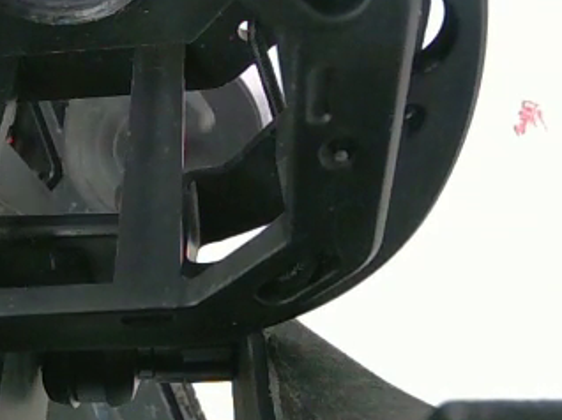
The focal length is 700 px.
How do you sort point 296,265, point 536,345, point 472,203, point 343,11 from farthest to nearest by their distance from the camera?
point 472,203 → point 536,345 → point 296,265 → point 343,11

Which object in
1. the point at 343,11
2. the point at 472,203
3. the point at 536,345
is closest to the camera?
the point at 343,11

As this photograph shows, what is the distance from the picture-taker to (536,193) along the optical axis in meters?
0.301

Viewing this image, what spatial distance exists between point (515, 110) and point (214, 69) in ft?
0.712

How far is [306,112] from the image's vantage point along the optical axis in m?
0.071

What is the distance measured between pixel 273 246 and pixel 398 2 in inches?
1.33

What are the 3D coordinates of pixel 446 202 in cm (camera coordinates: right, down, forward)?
(7.3, -0.4, 32.4)

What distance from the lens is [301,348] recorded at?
9.9 centimetres

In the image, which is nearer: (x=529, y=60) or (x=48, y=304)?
(x=48, y=304)

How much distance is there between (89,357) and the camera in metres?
0.113

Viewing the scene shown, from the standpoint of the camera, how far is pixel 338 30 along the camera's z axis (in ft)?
0.214

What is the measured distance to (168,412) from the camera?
16.56 inches

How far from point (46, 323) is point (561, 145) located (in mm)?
254

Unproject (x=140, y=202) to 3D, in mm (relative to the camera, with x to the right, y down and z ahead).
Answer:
(-20, -1, 97)

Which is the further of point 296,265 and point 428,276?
point 428,276

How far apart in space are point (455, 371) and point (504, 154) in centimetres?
9.5

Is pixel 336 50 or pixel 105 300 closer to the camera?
pixel 336 50

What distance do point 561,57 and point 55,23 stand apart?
0.784 ft

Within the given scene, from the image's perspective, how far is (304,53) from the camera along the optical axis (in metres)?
0.067

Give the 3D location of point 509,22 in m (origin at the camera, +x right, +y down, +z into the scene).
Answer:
(0.097, -0.081, 0.313)

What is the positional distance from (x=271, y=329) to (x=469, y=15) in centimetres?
5.2

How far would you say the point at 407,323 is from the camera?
0.330 m

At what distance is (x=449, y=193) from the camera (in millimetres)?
324
